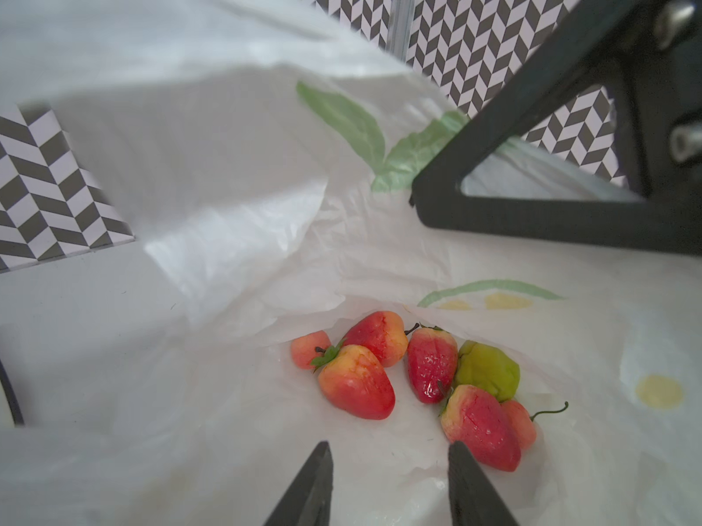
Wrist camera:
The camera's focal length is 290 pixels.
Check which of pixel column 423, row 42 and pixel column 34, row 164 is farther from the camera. Pixel column 423, row 42.
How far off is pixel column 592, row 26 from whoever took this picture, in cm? 6.3 cm.
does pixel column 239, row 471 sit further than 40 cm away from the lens No.
